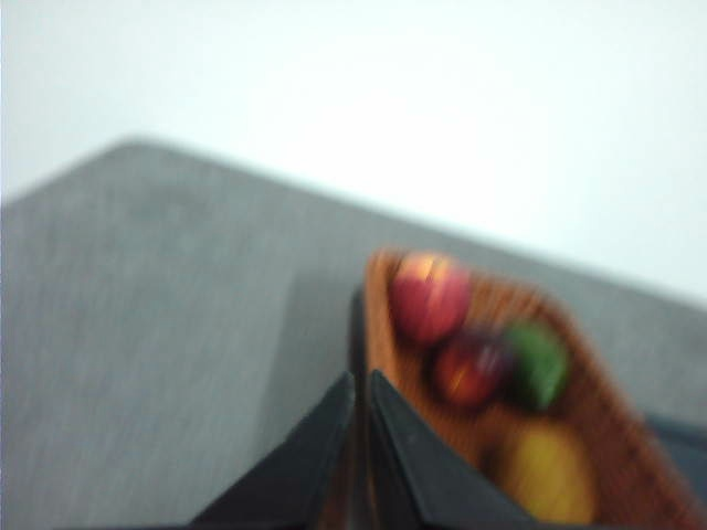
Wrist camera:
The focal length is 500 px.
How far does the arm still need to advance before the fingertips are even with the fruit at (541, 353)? Looks like 0.235 metres.
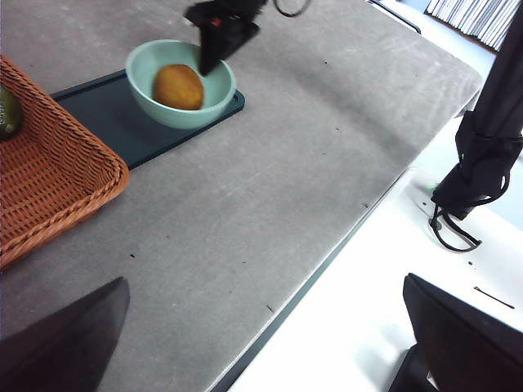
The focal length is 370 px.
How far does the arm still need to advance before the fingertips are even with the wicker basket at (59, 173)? Looks like 0.304 metres.
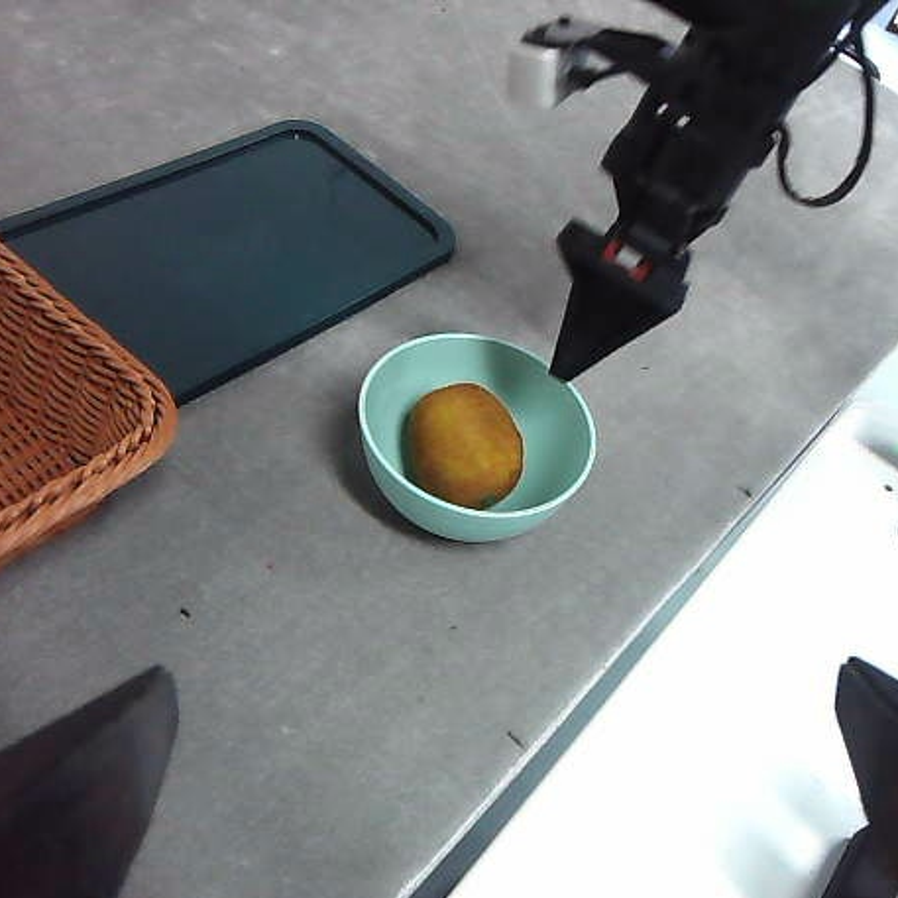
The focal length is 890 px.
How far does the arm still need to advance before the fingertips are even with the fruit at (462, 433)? Looks like 0.319 metres.
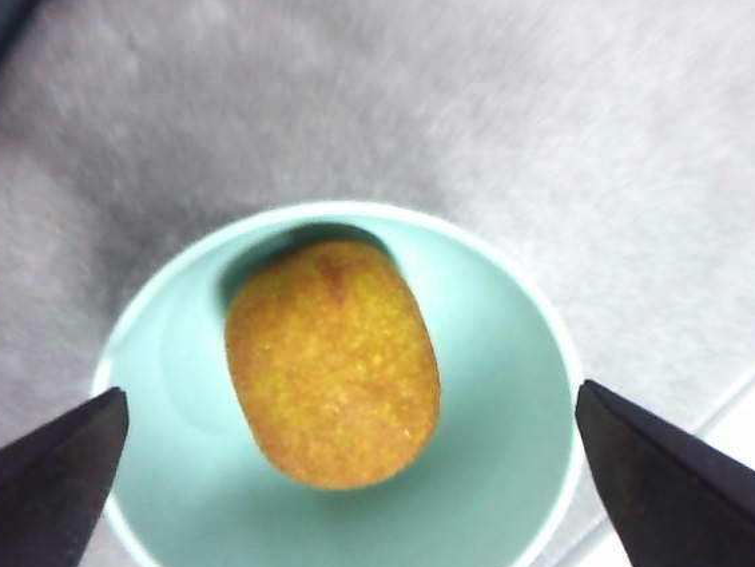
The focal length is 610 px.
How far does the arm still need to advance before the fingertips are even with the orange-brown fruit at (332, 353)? Looks like 0.032 metres.
